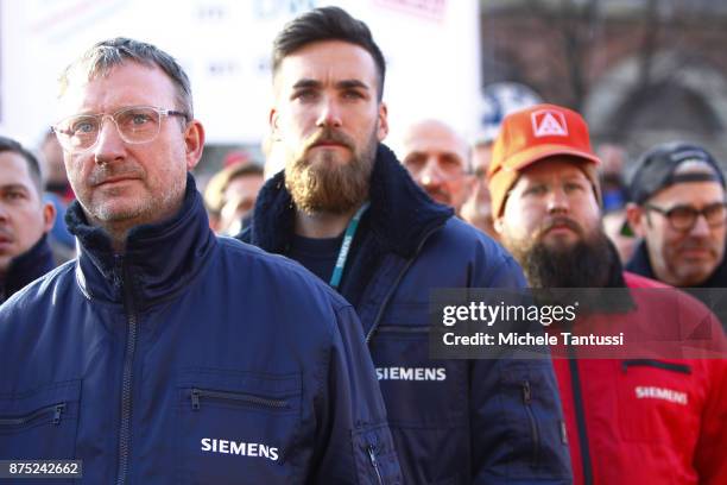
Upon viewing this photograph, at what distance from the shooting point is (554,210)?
14.3 ft

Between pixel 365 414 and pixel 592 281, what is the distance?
5.56 ft

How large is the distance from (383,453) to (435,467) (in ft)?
1.74

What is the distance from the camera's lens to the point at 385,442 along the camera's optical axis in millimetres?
2848

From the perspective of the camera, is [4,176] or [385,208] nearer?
[385,208]

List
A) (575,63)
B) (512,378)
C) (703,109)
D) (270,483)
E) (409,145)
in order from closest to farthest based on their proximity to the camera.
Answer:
(270,483), (512,378), (409,145), (575,63), (703,109)

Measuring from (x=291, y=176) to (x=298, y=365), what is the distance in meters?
1.21

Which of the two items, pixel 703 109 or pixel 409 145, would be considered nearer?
pixel 409 145

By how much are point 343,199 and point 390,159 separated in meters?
0.22

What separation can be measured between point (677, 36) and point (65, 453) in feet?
79.1

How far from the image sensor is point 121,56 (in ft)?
9.55

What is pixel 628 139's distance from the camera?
2433 cm

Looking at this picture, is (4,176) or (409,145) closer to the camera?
(4,176)

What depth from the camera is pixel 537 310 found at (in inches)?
147

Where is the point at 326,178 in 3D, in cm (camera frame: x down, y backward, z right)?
(-20, -370, -12)

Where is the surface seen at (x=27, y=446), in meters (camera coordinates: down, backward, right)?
(0.46, -2.67, -0.75)

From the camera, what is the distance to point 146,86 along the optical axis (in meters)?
2.92

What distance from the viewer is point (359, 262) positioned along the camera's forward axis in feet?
11.6

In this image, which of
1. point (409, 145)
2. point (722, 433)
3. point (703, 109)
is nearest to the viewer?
point (722, 433)

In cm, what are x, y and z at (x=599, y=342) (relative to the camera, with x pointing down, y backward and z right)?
(34, -403, 80)

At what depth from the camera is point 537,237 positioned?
14.3 ft

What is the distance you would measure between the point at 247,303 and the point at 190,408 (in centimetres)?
30

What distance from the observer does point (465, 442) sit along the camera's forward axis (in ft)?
11.0
